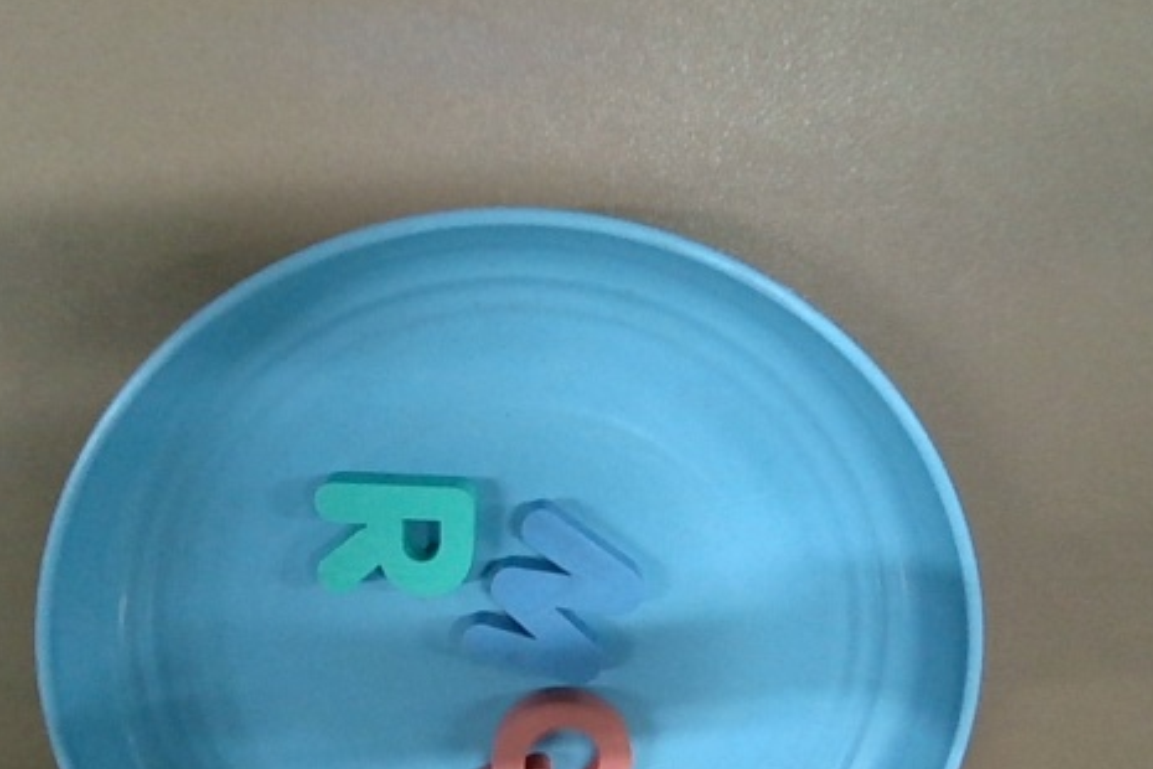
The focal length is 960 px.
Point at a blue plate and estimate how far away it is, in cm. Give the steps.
Pixel: (164, 725)
Edges: (35, 635), (983, 635)
Span in the image = 983 - 35 = 948 px
Actual span ≈ 19.5 cm
Distance from the camera = focal length · actual span / span in the image = 960 · 19.5 / 948 = 19.7 cm
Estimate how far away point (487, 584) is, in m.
0.216
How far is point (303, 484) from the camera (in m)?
0.207
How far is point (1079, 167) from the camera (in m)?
0.199
